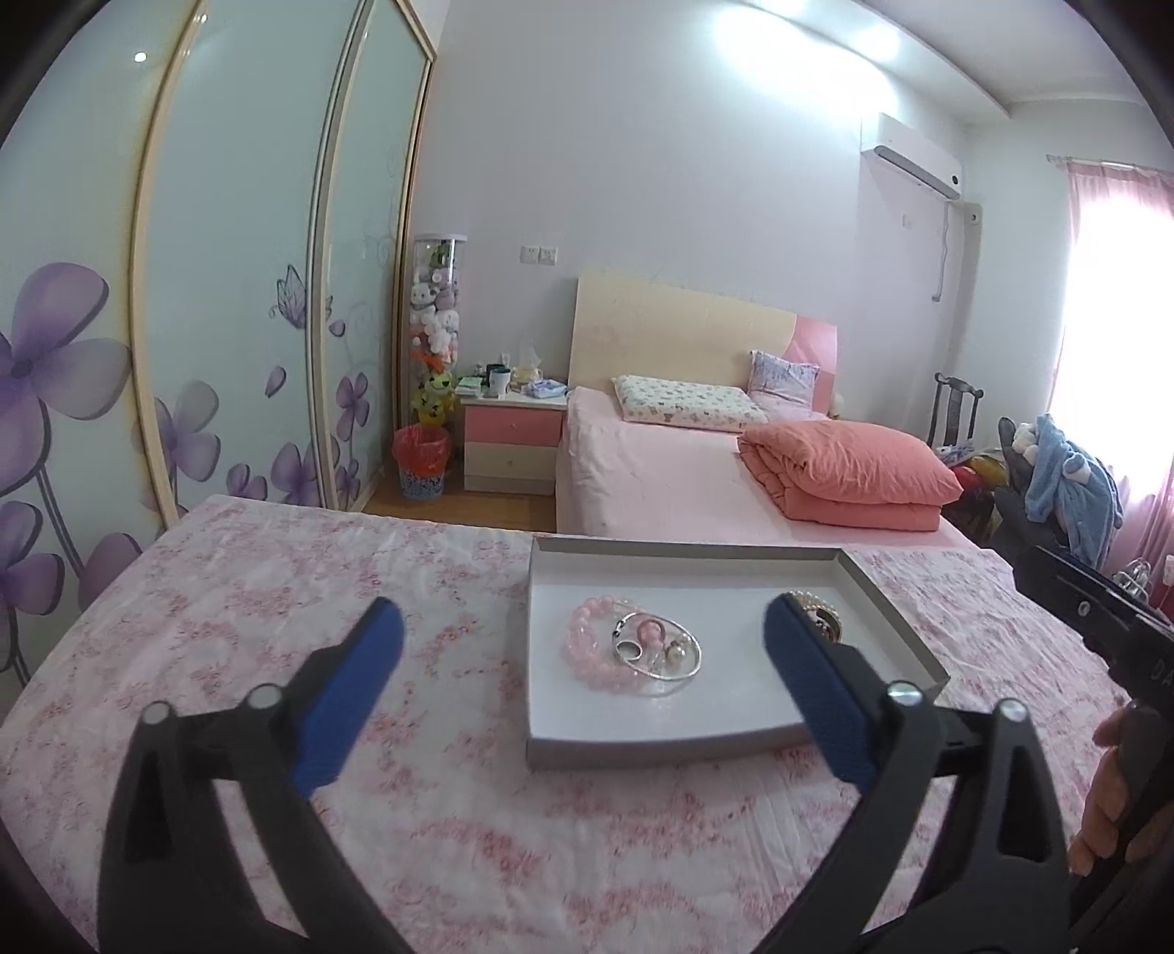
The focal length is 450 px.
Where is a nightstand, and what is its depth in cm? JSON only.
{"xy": [515, 432], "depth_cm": 198.9}
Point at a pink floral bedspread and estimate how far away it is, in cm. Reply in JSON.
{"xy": [478, 853], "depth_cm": 16.5}
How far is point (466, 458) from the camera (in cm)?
203.4
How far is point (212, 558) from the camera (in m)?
0.325
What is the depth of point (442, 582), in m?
0.368
